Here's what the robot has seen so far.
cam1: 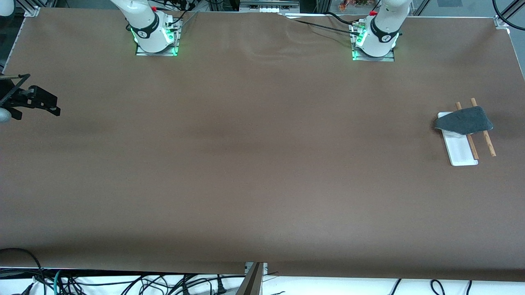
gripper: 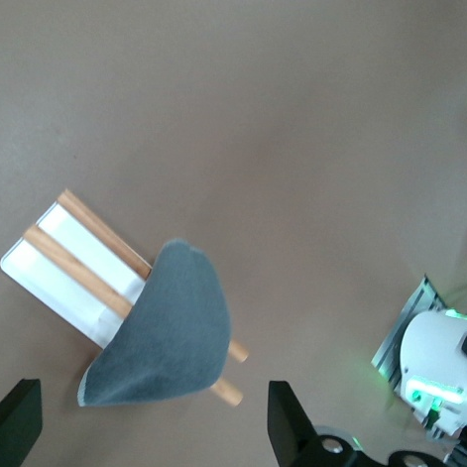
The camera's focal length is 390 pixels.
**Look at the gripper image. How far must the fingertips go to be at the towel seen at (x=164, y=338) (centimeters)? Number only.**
14.6

